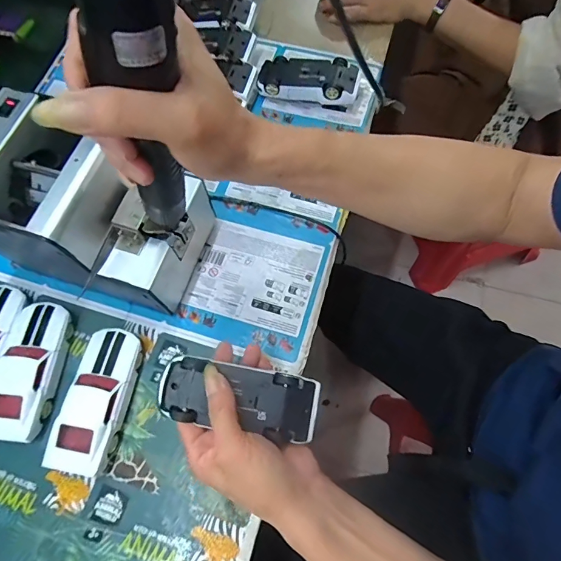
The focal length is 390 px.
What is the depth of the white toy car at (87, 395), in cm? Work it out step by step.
Opposite edges: (119, 328), (71, 474)
True size ≈ 14.5 cm
Size in pixels = √((119 − 71)² + (474 − 328)²) = 154 px
Distance = focal length × true size / size in pixels = 390 × 14.5 / 154 = 36.7 cm
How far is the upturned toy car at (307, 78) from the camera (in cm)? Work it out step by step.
Opposite edges: (257, 76), (358, 84)
True size ≈ 13.1 cm
Size in pixels = √((358 − 257)² + (84 − 76)²) = 101 px
Distance = focal length × true size / size in pixels = 390 × 13.1 / 101 = 50.6 cm
